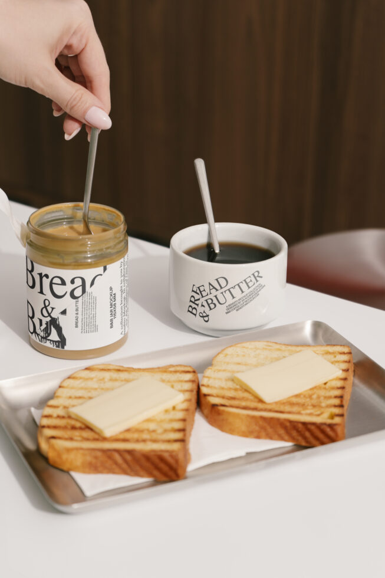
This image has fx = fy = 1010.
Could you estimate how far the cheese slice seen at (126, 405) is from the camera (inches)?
26.6 in
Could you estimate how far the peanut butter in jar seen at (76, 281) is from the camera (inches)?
29.7 in
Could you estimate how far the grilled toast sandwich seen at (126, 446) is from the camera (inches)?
25.5 in
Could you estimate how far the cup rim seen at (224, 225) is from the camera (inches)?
34.4 in
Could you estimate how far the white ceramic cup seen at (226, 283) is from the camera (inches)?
31.5 in
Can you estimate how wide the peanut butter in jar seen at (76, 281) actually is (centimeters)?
7.7 cm
